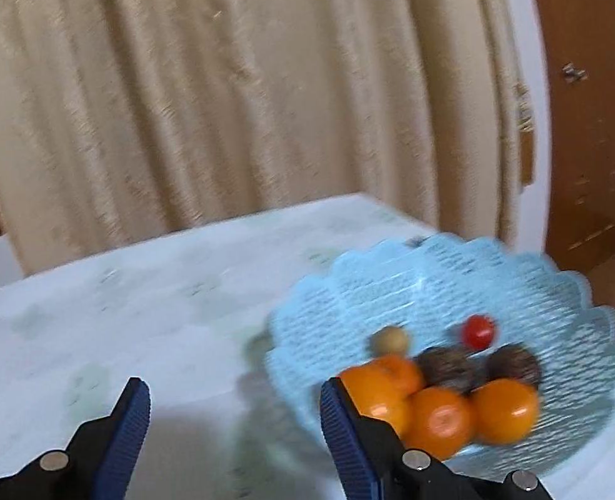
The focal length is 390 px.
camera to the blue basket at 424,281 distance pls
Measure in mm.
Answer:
Its depth is about 294 mm.
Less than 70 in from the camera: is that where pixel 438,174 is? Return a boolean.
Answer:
true
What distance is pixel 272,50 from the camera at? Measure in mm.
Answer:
Roughly 706 mm from the viewpoint.
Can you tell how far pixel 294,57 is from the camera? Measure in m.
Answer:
Approximately 0.731 m.
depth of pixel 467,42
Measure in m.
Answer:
It's about 0.737 m away.
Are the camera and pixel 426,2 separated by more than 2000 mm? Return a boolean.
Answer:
false
